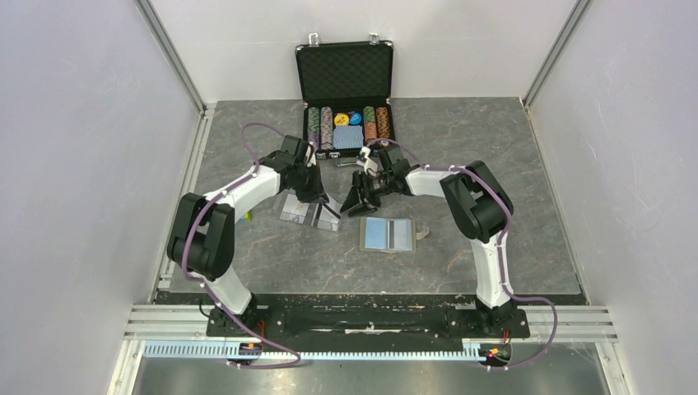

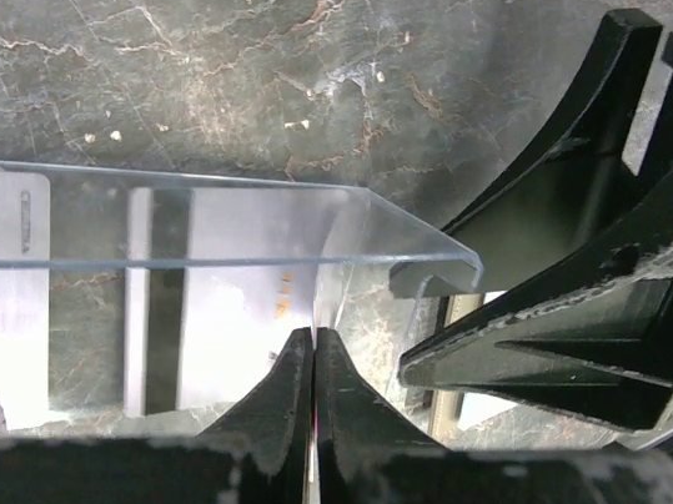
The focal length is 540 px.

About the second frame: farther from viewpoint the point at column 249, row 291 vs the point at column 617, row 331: The point at column 249, row 291.
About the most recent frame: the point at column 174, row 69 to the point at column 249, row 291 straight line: 8.0 centimeters.
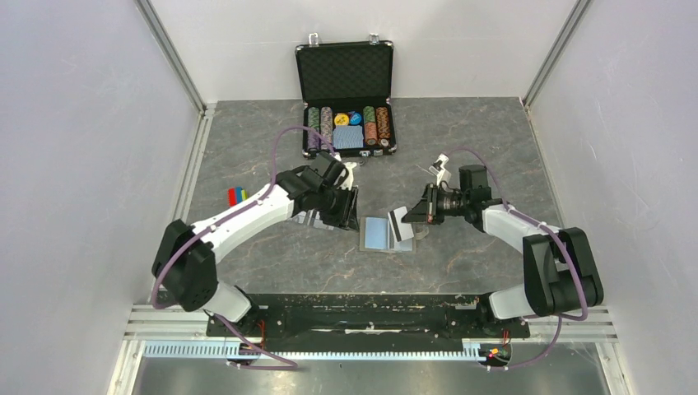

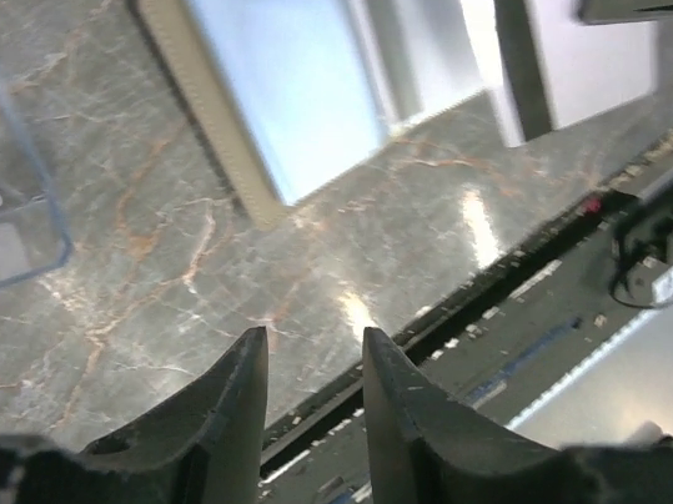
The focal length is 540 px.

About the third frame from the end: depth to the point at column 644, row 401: 16.6 centimeters.
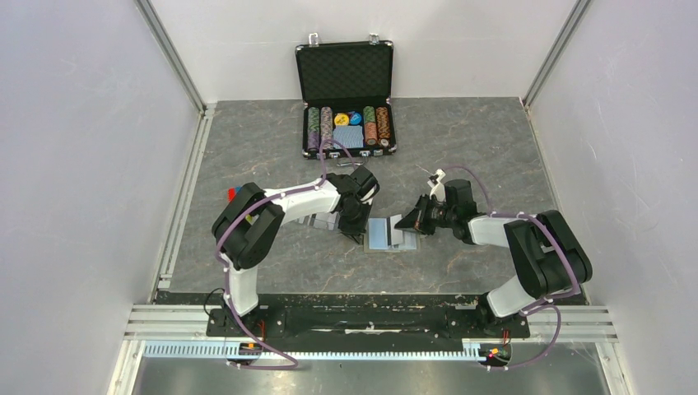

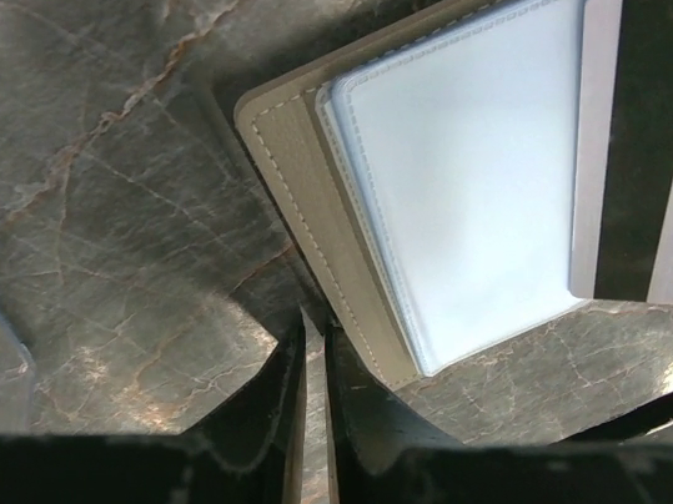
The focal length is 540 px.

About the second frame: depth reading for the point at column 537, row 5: 20.9 centimeters.
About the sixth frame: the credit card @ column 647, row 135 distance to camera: 11.3 centimeters.
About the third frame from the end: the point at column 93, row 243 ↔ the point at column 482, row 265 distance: 22.3 centimeters.
